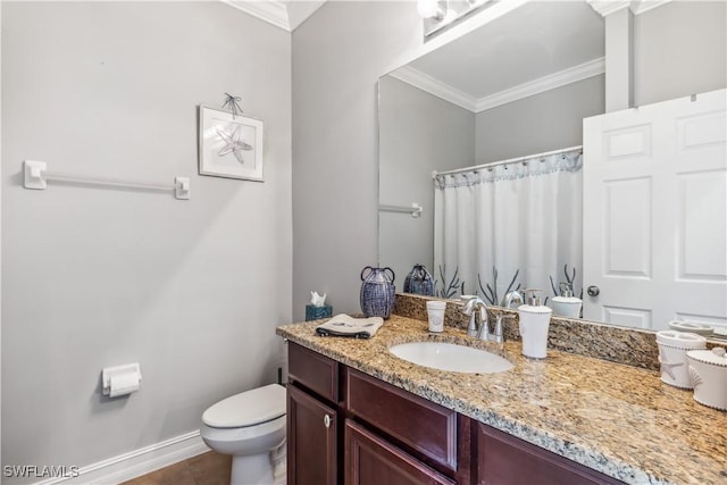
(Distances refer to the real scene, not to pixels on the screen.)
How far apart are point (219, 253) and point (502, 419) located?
72.8 inches

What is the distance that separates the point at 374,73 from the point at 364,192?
0.62 m

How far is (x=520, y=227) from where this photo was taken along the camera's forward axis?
1309mm

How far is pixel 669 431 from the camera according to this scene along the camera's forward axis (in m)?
0.65

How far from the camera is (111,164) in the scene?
1791 mm

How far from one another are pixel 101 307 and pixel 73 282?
172mm

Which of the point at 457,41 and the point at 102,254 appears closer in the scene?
the point at 457,41

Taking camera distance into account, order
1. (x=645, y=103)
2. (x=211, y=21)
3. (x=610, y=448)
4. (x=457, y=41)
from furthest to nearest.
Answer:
(x=211, y=21) → (x=457, y=41) → (x=645, y=103) → (x=610, y=448)

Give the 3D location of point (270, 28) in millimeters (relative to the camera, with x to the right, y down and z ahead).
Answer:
(-612, -1413, 2354)

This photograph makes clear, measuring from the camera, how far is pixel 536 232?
1258 millimetres

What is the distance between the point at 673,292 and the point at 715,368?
0.29 meters

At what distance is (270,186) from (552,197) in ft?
5.62

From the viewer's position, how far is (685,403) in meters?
0.76

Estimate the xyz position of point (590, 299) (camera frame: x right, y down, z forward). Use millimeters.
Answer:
(716, 179, 1124)

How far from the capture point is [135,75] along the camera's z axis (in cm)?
186

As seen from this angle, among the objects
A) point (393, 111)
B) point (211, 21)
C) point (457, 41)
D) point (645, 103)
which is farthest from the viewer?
point (211, 21)

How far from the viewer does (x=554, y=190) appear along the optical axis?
3.96ft

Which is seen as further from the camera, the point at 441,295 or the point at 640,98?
the point at 441,295

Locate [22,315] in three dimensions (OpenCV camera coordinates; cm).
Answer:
(-152, 32, 158)

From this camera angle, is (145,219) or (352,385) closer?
(352,385)

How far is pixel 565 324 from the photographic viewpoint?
114 cm

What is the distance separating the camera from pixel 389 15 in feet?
5.81

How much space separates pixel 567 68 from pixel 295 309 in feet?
6.49
